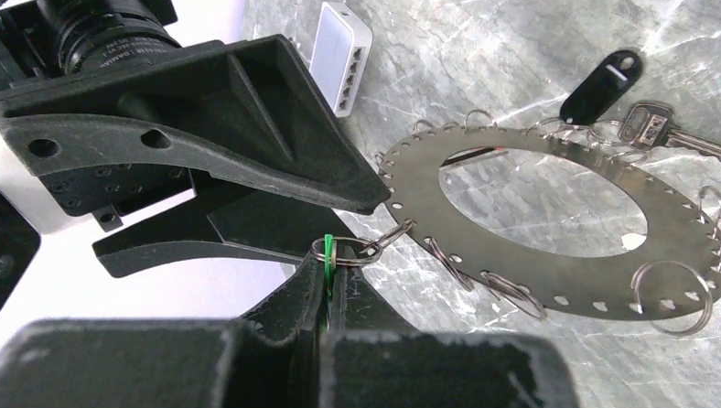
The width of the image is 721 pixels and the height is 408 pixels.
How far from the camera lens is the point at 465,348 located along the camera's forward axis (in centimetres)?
3.3

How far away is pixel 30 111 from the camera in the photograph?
11.9 centimetres

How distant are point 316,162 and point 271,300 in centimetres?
6.6

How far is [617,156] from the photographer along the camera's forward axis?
22.6cm

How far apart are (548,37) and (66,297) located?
72.0 centimetres

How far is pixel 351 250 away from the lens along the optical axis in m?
0.13

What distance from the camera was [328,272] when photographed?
112 mm

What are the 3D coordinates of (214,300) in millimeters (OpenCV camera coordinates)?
(-257, 170, 687)

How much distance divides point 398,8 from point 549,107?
0.17 metres

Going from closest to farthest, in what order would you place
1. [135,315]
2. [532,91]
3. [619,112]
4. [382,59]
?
[619,112]
[532,91]
[382,59]
[135,315]

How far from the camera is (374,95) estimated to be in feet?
1.32

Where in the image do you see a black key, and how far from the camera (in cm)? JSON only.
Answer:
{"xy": [601, 84], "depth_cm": 22.1}

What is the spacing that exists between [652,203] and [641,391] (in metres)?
0.12

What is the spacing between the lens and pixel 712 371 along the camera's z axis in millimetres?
210

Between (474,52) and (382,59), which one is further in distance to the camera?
(382,59)

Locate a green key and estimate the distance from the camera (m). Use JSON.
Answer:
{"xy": [328, 250], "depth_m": 0.132}

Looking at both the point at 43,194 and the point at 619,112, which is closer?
the point at 43,194

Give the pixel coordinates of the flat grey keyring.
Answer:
(597, 279)

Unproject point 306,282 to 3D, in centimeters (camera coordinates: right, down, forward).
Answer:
(-1.4, 2.0, 10.2)

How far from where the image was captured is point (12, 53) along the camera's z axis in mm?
179
